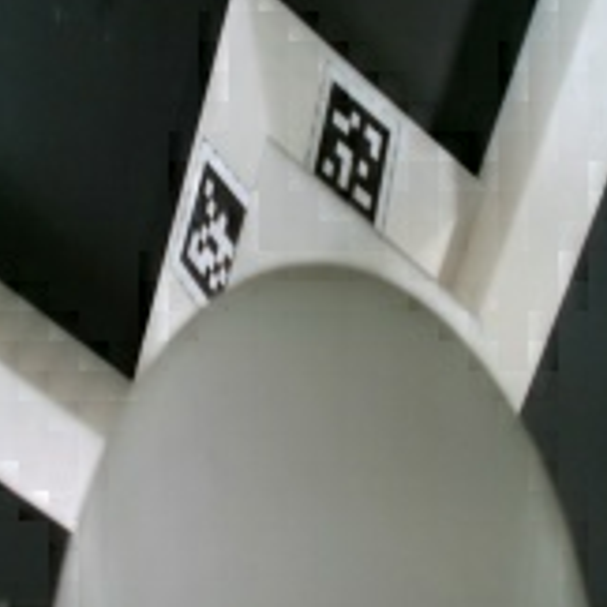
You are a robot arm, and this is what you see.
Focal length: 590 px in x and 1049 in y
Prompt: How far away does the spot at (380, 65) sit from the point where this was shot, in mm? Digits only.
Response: 193

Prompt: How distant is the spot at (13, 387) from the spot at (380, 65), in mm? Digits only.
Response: 125

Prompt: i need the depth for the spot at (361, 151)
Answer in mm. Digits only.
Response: 182

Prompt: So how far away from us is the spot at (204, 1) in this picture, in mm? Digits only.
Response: 184

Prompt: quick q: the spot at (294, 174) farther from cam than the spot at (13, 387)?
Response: Nope

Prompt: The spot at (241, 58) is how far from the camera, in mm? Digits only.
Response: 177

